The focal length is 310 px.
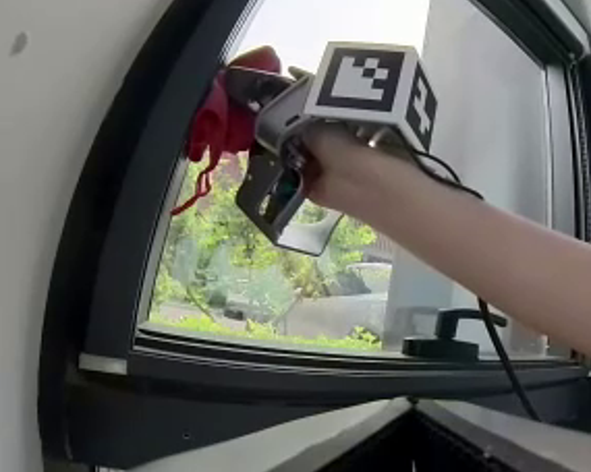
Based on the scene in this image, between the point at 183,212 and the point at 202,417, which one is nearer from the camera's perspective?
the point at 202,417

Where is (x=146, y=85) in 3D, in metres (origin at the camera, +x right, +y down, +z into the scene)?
(-0.113, -0.106, 0.224)

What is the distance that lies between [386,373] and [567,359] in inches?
16.64

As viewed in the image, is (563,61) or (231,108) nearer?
(231,108)

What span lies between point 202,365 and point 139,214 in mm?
110

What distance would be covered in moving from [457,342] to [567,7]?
31.24 inches

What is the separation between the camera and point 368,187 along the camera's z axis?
0.209m

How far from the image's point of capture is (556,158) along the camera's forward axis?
1.689ft

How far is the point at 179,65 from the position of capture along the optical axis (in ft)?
0.791

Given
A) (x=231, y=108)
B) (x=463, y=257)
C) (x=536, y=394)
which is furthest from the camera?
(x=536, y=394)

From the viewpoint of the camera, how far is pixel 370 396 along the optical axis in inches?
9.73

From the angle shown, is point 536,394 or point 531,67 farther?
point 531,67

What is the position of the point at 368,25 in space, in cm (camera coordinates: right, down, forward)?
(9.6, -34.6, 45.3)

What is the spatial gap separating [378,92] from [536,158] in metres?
0.647

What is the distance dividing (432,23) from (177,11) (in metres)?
0.506

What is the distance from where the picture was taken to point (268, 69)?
300 mm

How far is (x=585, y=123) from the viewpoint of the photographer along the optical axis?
46.7 centimetres

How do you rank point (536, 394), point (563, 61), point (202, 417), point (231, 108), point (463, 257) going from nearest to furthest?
1. point (463, 257)
2. point (202, 417)
3. point (231, 108)
4. point (536, 394)
5. point (563, 61)

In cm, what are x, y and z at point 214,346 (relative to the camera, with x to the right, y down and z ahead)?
(-6.6, 8.5, 24.8)

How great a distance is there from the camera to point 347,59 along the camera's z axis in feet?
0.656

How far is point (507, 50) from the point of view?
0.588 metres

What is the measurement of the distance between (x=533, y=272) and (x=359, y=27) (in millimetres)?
466

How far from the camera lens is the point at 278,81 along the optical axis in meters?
0.237
